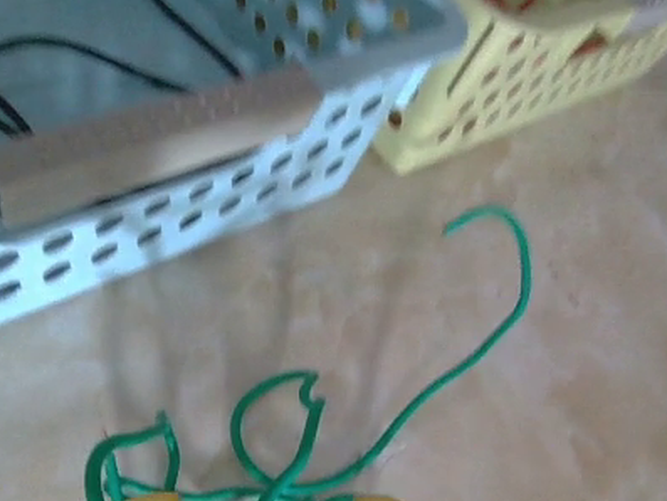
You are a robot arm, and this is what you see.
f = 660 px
- distant one of pixel [212, 217], pixel [649, 229]: Pixel [649, 229]
- distant one of pixel [464, 439], pixel [560, 323]: Pixel [560, 323]
- distant one of pixel [617, 441], pixel [86, 192]: Pixel [617, 441]
- pixel [627, 496] camera distance: 22.7 centimetres
- pixel [627, 496]–pixel [464, 439] distance: 6.0 centimetres
- distance from pixel [617, 441] to pixel [649, 229]: 11.4 centimetres
